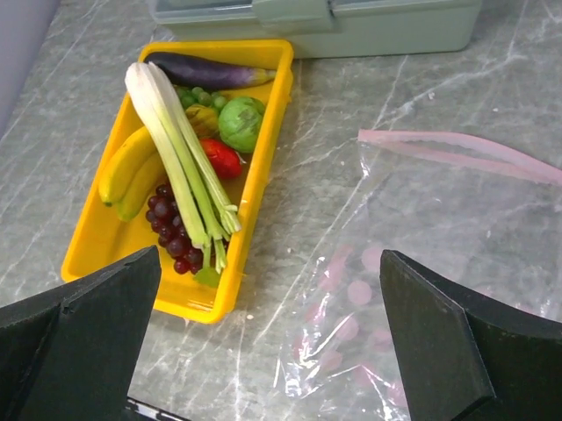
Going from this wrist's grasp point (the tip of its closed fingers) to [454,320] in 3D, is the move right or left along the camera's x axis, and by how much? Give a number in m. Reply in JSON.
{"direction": "right", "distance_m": 0.043}

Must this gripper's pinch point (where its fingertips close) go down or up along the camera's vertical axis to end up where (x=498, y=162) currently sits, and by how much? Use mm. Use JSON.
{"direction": "up", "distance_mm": 73}

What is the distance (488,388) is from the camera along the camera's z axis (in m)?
0.071

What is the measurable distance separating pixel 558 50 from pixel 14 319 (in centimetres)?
57.6

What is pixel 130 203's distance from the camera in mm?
486

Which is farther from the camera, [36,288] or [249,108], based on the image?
[36,288]

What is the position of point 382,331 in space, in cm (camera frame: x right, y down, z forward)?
(11.2, 13.3, 41.8)

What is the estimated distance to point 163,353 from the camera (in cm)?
49.3

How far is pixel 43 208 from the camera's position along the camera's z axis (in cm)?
63.8

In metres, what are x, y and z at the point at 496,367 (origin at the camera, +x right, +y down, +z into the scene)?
(0.039, 0.028, 0.068)

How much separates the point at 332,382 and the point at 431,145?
0.301 metres

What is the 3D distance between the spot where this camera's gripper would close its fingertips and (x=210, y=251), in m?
0.301

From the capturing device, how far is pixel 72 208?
617 mm

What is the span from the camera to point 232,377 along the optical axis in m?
0.456

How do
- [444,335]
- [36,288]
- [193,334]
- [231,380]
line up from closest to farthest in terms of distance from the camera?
[444,335] < [231,380] < [193,334] < [36,288]

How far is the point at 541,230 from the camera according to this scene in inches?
15.70

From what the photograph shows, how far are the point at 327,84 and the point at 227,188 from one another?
0.202 meters

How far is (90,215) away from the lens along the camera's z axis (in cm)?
52.5

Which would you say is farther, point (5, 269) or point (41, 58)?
point (41, 58)

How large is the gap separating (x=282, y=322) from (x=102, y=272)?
1.197 ft

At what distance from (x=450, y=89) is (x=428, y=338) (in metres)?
0.454

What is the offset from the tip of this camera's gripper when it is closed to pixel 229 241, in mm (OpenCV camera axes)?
(-55, 18, 292)

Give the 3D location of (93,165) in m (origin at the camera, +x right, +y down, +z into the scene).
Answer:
(-0.310, -0.075, 0.631)

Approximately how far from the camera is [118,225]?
1.867 ft

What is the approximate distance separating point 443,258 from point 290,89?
31.2 centimetres

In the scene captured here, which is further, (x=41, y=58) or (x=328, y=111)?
(x=41, y=58)

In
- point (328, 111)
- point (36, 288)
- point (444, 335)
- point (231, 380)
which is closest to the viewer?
point (444, 335)
